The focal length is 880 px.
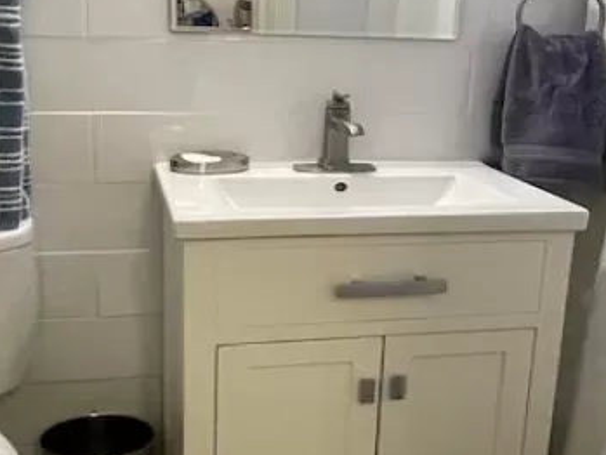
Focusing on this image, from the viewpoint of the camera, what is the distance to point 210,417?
1.49 m

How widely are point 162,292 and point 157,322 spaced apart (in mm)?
69

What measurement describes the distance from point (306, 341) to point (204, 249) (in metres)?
0.24

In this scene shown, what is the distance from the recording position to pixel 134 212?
5.94 ft

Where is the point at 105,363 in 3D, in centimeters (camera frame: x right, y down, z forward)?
(-41, 28, 190)

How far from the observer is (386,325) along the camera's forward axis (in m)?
1.50

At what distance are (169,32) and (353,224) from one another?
23.1 inches

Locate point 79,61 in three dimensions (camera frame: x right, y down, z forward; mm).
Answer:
(-420, -314, 1710)

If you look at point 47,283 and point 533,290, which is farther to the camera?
point 47,283

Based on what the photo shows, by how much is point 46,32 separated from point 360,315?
2.61 ft

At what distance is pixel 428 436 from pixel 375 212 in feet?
1.46

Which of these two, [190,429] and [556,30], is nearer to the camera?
[190,429]

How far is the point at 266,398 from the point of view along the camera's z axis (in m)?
1.50

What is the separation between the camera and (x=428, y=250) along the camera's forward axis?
4.83ft

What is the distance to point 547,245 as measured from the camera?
1.51 m

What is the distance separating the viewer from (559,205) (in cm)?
151

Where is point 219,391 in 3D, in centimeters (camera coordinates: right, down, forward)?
(-14, 27, 148)

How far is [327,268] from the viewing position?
145 cm

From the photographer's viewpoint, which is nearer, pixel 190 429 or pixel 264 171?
pixel 190 429

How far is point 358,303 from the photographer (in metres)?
1.48

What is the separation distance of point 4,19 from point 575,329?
1284 mm
